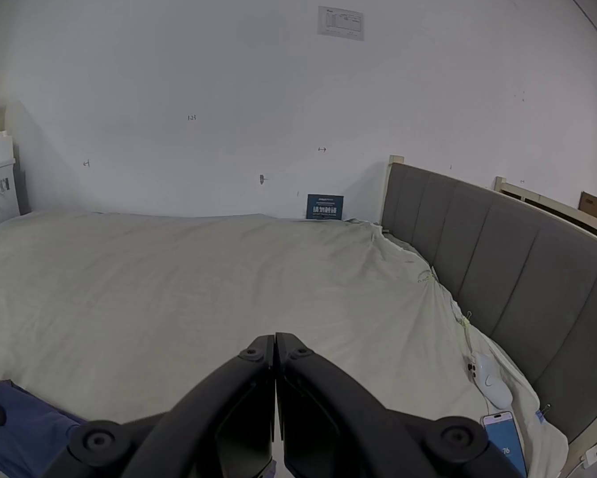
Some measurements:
Input: Pixel x=62, y=206 is how far from the camera? No need to be exact.
Output: about 105 cm
Input: Pixel x=467, y=150 is how far from the camera? No need to be exact.
Output: about 118 cm
Input: Pixel x=185, y=393 is how far from the camera? No need to be exact.
Output: about 33 cm
